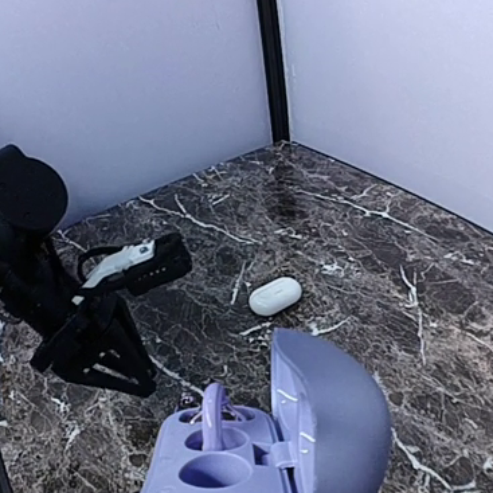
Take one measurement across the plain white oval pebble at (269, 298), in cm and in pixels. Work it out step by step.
True size ≈ 6.7 cm
Edge pixels: (250, 307), (301, 285)
Size in the image = √((301 - 250)² + (307 - 285)²) = 56 px
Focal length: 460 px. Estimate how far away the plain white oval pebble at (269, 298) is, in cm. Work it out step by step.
Distance = focal length × true size / size in the image = 460 × 6.7 / 56 = 55.0 cm
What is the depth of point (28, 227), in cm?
27.9
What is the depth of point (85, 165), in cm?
81.2
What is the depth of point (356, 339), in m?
0.49
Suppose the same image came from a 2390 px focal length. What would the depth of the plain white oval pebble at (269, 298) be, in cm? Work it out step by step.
Distance = focal length × true size / size in the image = 2390 × 6.7 / 56 = 285.9 cm
